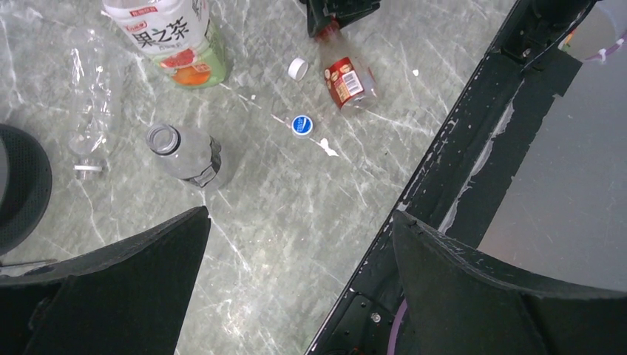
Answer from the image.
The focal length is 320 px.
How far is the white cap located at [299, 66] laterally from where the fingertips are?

0.016 m to the left

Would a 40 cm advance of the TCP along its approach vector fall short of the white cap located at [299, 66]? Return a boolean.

False

